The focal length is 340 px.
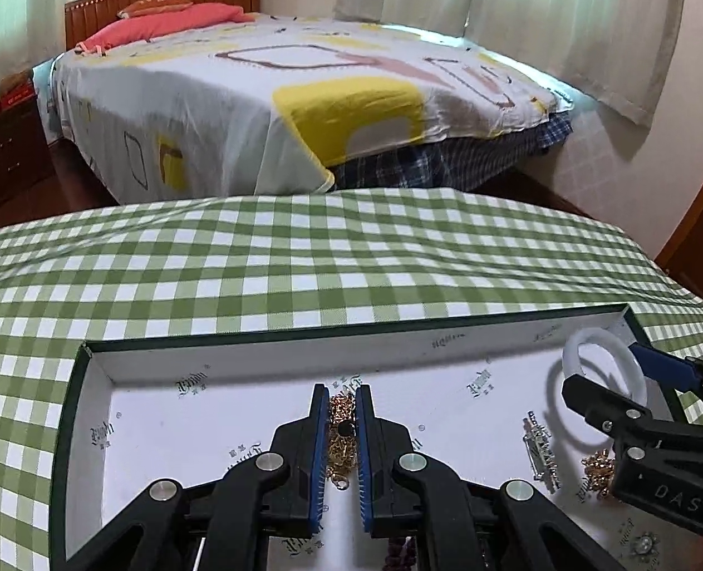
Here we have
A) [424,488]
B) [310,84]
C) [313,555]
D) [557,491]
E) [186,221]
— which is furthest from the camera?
[310,84]

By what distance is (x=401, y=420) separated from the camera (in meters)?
0.152

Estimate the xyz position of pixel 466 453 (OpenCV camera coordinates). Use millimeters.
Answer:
(55, 79, 142)

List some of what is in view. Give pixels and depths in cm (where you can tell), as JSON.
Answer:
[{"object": "shallow white-lined tray", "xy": [131, 364], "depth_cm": 13.2}, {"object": "gold chain ornament", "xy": [339, 436]}, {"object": "silver clip", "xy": [539, 450], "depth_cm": 14.5}, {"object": "bed", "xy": [286, 91], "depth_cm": 28.2}]

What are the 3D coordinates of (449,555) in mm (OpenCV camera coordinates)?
(17, 45, 43)

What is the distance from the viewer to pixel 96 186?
3.798ft

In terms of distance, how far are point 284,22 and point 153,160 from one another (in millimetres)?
1332

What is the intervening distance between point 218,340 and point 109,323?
9.2 cm

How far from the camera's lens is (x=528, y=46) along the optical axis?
1015mm

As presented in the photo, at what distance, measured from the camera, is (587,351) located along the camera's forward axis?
194mm

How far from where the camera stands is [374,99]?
0.333 meters

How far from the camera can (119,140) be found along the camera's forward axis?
527 mm

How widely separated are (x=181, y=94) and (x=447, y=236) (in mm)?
350

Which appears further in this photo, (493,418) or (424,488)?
(493,418)

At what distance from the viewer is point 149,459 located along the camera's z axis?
119mm

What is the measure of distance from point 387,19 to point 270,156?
162.9 centimetres

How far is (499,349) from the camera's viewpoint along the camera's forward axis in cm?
17.9

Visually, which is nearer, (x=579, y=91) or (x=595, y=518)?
(x=595, y=518)
